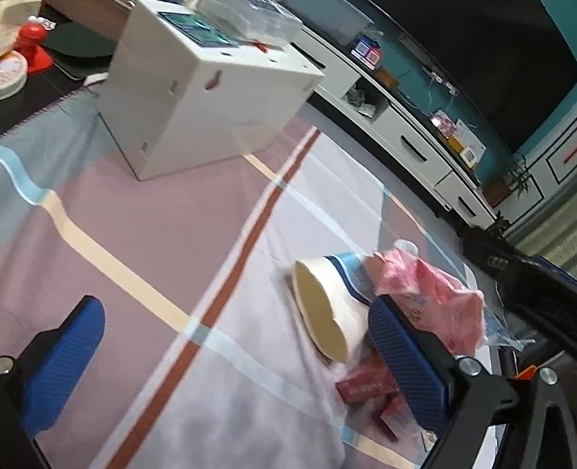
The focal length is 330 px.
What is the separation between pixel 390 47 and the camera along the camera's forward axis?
1.729 metres

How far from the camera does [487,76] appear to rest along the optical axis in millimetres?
1689

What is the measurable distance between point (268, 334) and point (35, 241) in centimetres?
18.0

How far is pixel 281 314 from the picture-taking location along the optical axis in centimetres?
26.1

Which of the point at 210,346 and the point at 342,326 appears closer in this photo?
the point at 210,346

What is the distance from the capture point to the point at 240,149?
12.96 inches

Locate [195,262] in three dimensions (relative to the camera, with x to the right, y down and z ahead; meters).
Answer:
(-0.069, 0.022, 0.237)

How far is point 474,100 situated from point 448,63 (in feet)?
1.057

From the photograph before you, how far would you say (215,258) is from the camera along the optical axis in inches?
9.86

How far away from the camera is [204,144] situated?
26.5 centimetres

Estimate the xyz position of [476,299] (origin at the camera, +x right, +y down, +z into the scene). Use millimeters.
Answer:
(148, 52, 219)

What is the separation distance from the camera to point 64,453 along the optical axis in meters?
0.111

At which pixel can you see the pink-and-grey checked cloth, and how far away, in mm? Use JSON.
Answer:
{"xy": [36, 268], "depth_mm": 152}

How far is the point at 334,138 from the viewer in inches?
68.08

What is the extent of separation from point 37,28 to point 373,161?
6.208 ft

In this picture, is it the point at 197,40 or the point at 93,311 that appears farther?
the point at 197,40

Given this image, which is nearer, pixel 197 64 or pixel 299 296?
pixel 197 64

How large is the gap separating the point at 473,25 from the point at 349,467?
2.256 m
